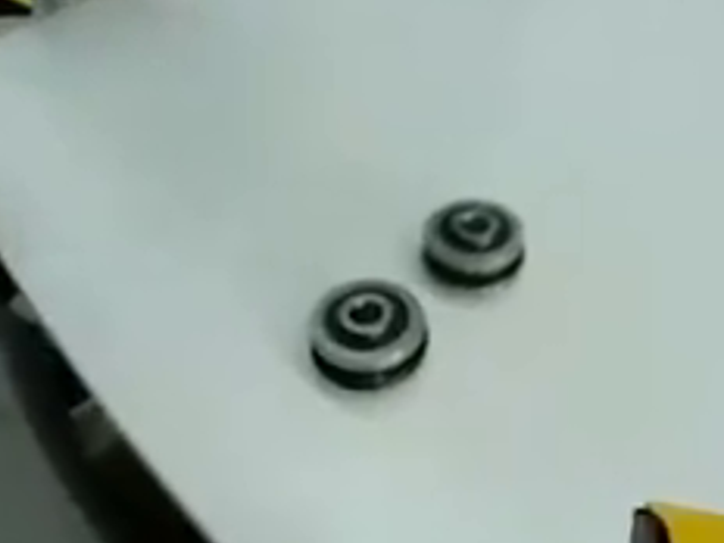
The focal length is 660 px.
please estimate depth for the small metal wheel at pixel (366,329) about 0.229 m
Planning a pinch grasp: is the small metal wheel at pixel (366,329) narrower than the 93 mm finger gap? yes
